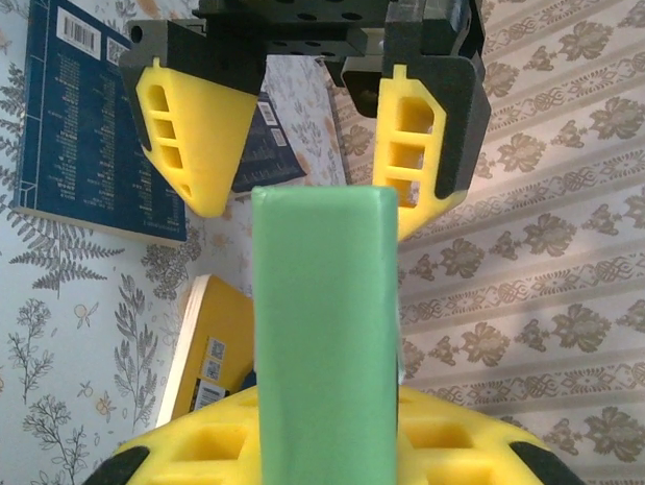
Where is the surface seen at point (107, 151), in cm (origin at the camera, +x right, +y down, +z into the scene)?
(-16.5, -7.0, 31.1)

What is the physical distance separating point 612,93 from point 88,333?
2.432 ft

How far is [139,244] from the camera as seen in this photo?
0.324 m

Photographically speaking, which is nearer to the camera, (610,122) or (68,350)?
(68,350)

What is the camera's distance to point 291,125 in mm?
626

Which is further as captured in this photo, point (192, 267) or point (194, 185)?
point (192, 267)

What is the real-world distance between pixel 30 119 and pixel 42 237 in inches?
3.16

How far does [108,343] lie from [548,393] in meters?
0.588

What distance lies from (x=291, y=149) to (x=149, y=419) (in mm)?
393

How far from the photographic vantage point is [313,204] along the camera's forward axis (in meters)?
0.049

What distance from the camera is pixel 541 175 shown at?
63.9 centimetres

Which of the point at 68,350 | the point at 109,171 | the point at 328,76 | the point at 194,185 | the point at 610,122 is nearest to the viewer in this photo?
the point at 194,185

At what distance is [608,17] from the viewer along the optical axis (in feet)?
2.056

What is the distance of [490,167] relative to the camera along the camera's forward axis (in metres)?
0.680

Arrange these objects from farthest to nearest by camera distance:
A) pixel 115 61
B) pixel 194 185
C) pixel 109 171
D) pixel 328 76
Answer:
1. pixel 328 76
2. pixel 115 61
3. pixel 109 171
4. pixel 194 185

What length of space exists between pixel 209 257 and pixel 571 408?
0.543m

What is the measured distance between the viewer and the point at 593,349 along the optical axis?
1.868 feet

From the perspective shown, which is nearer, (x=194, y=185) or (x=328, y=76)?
(x=194, y=185)

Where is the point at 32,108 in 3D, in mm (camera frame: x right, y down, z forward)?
(-196, -90, 272)

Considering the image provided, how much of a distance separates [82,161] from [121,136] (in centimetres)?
4.6

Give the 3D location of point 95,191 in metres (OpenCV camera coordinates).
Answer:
(-0.165, -0.037, 0.292)

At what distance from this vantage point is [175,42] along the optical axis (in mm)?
145

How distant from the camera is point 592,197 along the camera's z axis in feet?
1.969
